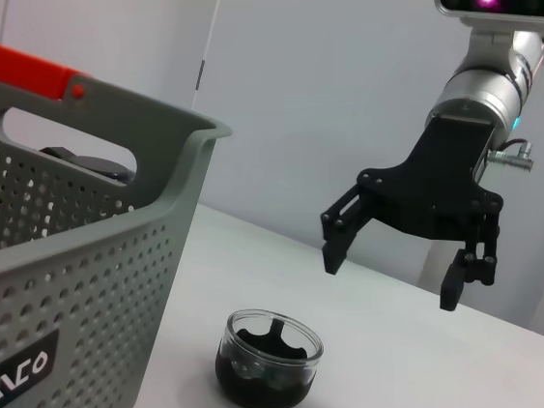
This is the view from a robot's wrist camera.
- the spot at (325,361) distance from lens: 52.7 cm
- farther of the spot at (224,364) and the spot at (83,0): the spot at (83,0)
- measured depth of the spot at (274,221): 89.9 cm
- estimated 3D distance, the spot at (10,101) to the spot at (158,32): 35.8 cm
- the spot at (158,32) camera range: 73.9 cm
- farther item, the spot at (10,101) vs the spot at (373,222): the spot at (373,222)
- distance the spot at (373,222) to the spot at (274,221): 14.9 cm
